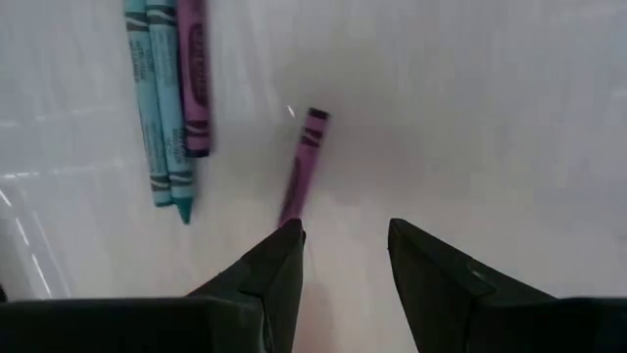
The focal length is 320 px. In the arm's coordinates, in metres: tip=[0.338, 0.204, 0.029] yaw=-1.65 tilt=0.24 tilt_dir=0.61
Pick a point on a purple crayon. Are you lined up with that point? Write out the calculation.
Purple crayon: pixel (301, 168)
Going straight down, the gripper lands at: (349, 214)
Gap right in the picture ≈ -0.020 m
Gap up in the picture ≈ 0.021 m
Picture right, in the arm's axes = (cos(yaw), sin(yaw)) = (cos(-1.65), sin(-1.65)) = (-0.079, -0.997)
Picture up, in the arm's axes = (-sin(yaw), cos(yaw)) = (0.997, -0.079)
Move = gap right × picture right + gap up × picture up = -0.020 × (-0.079, -0.997) + 0.021 × (0.997, -0.079) = (0.023, 0.018) m
New position = tip + move = (0.338, 0.204) + (0.023, 0.018) = (0.361, 0.222) m
Distance to move = √(0.023² + 0.018²) = 0.029 m
Lined up (within 0.02 m)? 0.029 ≥ 0.02, so no
